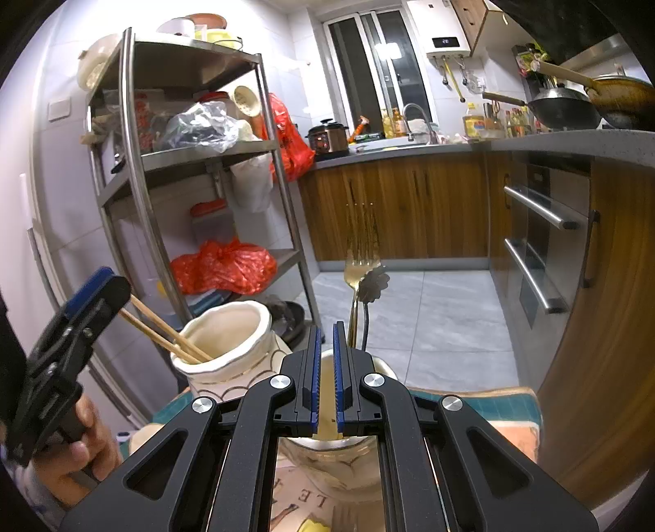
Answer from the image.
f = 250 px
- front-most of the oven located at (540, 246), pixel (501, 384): The oven located at (540, 246).
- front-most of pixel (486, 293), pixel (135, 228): Pixel (135, 228).
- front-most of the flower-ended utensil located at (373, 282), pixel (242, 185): The flower-ended utensil located at (373, 282).
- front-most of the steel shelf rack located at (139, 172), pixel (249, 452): Pixel (249, 452).
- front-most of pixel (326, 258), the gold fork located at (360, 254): The gold fork located at (360, 254).
